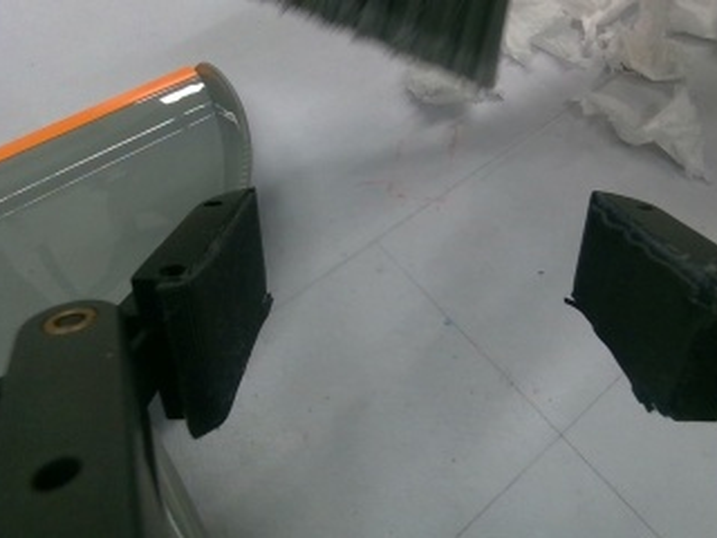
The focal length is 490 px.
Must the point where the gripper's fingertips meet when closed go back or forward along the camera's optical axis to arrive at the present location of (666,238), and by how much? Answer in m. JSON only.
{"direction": "back", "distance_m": 0.024}

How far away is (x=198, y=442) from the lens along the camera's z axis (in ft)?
0.507

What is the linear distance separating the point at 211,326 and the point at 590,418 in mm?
122

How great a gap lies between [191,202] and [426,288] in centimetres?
10.3

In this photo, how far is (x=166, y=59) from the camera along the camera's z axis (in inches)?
9.94

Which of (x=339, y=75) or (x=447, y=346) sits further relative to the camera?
(x=339, y=75)

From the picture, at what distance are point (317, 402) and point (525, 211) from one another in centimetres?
10.7

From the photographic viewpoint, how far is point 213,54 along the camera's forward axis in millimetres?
252

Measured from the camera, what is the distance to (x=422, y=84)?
0.227m

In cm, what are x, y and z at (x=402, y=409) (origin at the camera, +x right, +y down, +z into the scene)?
(1.4, 4.5, 15.4)

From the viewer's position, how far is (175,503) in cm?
14.4

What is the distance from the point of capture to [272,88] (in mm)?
236

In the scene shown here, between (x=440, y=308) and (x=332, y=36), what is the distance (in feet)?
0.531

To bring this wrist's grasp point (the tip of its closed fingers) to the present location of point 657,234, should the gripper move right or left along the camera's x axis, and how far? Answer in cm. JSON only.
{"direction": "right", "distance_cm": 4.2}

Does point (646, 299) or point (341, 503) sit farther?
point (341, 503)

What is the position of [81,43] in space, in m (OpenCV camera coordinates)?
(-0.145, -0.118, 0.265)

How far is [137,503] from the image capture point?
52 millimetres

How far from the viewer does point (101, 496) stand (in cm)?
5.2

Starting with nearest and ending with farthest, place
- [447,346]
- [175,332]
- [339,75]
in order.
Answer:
[175,332], [447,346], [339,75]

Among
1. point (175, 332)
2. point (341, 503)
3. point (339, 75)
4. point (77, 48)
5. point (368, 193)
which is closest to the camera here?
point (175, 332)

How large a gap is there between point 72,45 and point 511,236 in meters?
0.247

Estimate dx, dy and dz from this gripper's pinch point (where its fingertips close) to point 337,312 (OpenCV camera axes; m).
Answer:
(-0.020, 0.020, 0.066)

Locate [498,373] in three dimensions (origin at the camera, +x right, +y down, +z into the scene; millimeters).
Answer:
(46, 34, 157)

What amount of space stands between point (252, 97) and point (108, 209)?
82mm

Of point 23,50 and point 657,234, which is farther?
point 23,50

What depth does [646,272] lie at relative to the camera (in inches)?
3.31

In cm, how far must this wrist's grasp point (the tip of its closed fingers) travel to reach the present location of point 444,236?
8.1
